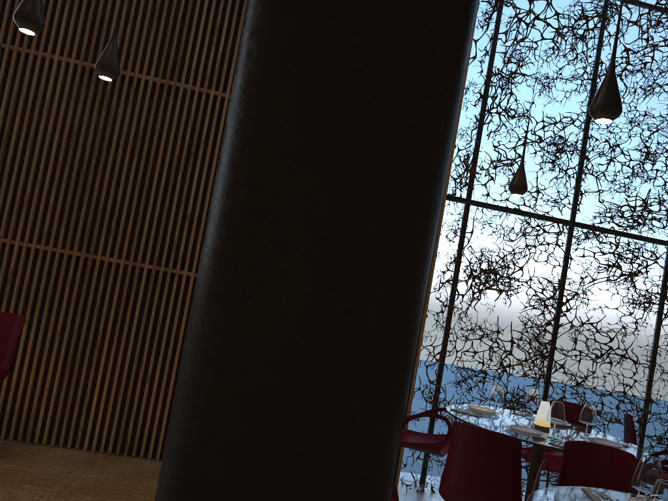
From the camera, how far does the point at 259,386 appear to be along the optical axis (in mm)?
608

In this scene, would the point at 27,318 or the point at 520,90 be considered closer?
the point at 27,318

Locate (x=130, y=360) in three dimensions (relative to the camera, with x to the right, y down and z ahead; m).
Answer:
(-2.08, 0.96, 5.91)

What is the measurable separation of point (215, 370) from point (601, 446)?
397 centimetres

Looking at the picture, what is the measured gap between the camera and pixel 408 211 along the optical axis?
0.65 meters

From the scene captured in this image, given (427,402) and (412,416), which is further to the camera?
(427,402)

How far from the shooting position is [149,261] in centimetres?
597

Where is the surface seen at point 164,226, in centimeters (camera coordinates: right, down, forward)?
(-175, -41, 597)

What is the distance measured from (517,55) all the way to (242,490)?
7184mm

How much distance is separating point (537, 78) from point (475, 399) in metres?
3.94

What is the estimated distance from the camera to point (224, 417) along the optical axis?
0.62 m

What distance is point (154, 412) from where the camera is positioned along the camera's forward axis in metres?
5.93

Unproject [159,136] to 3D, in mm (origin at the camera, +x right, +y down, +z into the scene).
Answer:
(-1819, -1348, 6027)

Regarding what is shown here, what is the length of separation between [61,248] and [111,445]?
80.4 inches

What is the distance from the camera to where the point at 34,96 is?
586 cm

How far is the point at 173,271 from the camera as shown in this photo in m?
5.96

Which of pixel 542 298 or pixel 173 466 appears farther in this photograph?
pixel 542 298

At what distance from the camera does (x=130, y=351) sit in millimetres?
5862

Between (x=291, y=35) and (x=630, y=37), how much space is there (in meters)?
8.13

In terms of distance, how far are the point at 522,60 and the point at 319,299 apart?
7199 mm

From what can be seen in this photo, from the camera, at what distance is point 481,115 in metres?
6.92

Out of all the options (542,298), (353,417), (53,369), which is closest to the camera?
(353,417)

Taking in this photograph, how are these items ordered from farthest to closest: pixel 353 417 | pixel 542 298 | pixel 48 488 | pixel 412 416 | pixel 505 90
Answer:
pixel 542 298, pixel 505 90, pixel 412 416, pixel 48 488, pixel 353 417
